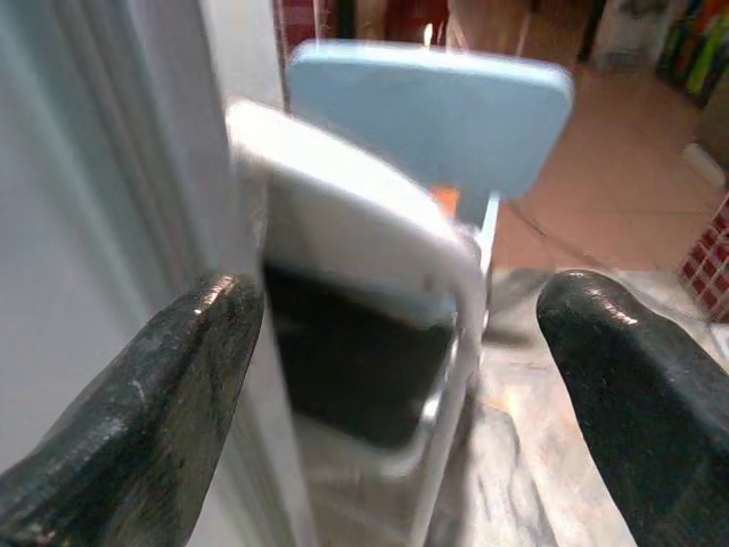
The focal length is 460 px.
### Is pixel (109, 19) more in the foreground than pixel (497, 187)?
Yep

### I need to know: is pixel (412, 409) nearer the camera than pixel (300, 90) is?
Yep

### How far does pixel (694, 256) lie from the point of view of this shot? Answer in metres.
~1.115 m

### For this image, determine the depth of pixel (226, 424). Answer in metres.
~0.088 m

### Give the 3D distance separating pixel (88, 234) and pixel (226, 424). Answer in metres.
~0.114 m

